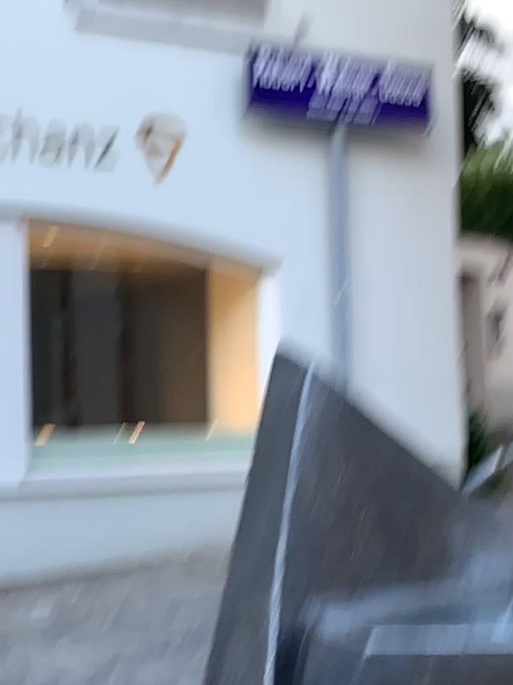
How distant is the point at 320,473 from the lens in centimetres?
212

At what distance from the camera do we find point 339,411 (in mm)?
2199

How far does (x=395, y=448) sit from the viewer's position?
7.32ft

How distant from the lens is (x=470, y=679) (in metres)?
1.82
